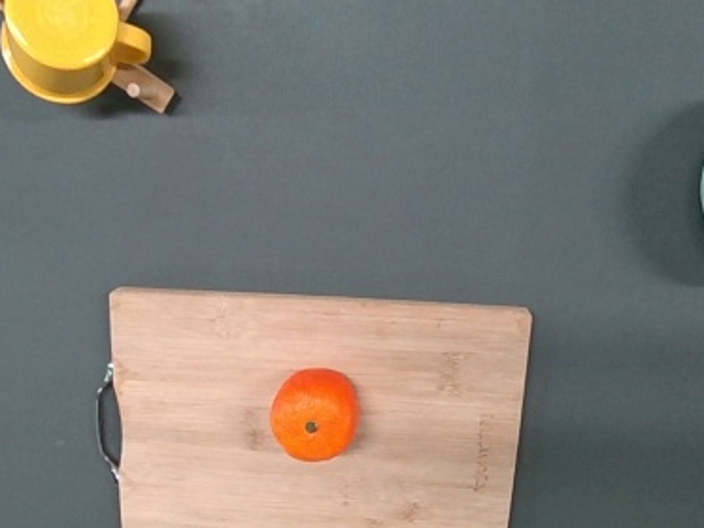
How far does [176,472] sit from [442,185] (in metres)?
0.321

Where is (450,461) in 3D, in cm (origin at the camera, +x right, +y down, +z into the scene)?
(7.9, 16.0, 58.3)

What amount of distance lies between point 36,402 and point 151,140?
0.246 metres

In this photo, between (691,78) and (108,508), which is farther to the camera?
(108,508)

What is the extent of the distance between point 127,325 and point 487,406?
0.967 ft

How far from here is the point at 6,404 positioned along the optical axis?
1.994 ft

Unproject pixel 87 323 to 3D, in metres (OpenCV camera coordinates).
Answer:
(-0.219, 0.049, 0.592)

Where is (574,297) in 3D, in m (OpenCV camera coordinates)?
(0.170, 0.027, 0.569)

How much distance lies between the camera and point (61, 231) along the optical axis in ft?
1.906

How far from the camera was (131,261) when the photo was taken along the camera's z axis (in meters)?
0.582

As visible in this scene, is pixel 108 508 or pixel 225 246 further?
pixel 108 508

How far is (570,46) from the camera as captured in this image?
541mm

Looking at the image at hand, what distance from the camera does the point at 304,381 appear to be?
0.544 metres

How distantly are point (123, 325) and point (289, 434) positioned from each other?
6.56 inches

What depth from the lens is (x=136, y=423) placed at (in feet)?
1.949

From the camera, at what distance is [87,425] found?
60.7 cm

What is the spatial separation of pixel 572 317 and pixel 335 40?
0.900 feet

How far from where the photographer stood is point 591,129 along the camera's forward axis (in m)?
0.549

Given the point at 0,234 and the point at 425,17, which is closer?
the point at 425,17

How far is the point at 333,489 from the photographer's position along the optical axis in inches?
23.37

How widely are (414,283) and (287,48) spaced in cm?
19.9
